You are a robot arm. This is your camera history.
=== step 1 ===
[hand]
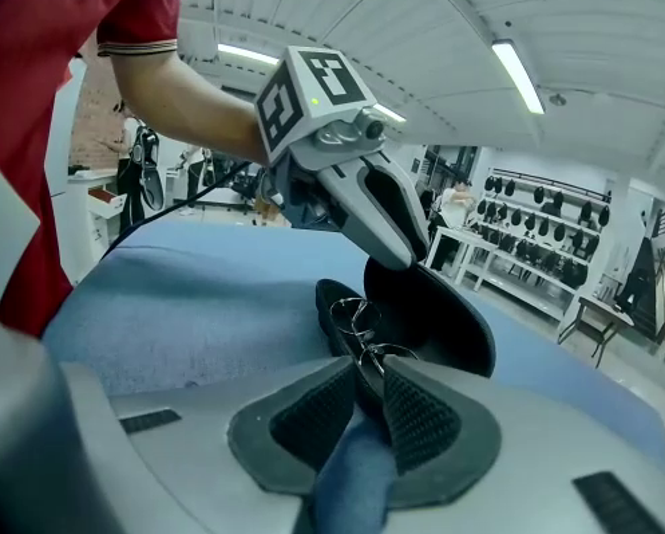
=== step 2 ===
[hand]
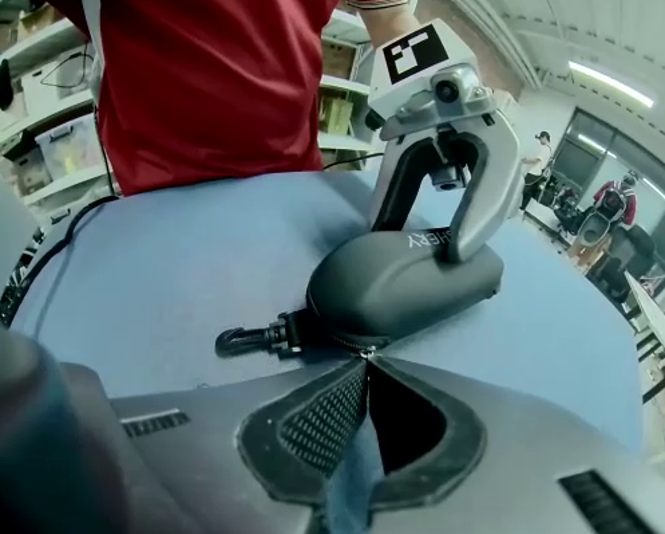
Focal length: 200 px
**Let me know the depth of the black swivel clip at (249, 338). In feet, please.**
Somewhere near 0.4 feet.

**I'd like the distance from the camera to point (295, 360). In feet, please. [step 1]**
Point (295, 360) sits about 0.5 feet away.

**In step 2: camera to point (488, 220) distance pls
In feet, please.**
Depth: 0.3 feet.

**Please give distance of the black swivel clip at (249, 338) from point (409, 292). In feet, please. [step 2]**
0.3 feet or so.

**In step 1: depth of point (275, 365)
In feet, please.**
About 0.5 feet.

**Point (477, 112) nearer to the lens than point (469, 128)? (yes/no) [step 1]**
yes

